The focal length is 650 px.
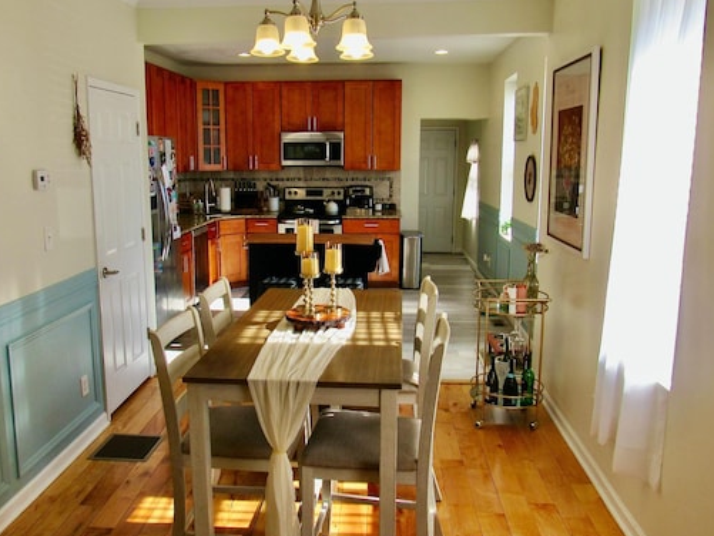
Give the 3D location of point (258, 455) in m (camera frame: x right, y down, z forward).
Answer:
(-0.36, 0.68, 2.31)

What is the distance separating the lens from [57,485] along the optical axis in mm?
3058

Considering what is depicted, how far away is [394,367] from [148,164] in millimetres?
3095

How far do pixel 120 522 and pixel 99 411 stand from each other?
106 cm

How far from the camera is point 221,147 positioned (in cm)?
751

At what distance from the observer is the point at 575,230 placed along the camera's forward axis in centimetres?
350

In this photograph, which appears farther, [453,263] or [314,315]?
[453,263]

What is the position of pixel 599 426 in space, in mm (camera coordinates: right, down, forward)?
(1010, 665, 2752)

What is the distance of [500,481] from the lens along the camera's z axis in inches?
126

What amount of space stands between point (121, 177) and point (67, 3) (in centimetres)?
107

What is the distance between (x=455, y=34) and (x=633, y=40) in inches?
70.9

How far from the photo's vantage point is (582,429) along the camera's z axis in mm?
3437

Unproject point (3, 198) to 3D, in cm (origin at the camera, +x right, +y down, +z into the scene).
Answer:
(-153, -30, 271)

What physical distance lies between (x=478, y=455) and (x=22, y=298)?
7.89ft

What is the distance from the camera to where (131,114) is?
13.6ft

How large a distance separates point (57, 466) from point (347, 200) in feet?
17.3

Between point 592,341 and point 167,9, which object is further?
point 167,9

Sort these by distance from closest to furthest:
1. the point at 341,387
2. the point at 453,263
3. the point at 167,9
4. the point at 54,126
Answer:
the point at 341,387
the point at 54,126
the point at 167,9
the point at 453,263

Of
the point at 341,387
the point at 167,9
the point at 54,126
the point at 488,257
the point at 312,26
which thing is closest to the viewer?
the point at 341,387

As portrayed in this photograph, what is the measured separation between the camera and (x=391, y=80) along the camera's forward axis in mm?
7437

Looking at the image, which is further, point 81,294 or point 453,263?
point 453,263

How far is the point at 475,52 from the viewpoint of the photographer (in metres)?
6.79

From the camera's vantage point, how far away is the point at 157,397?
4.19 meters
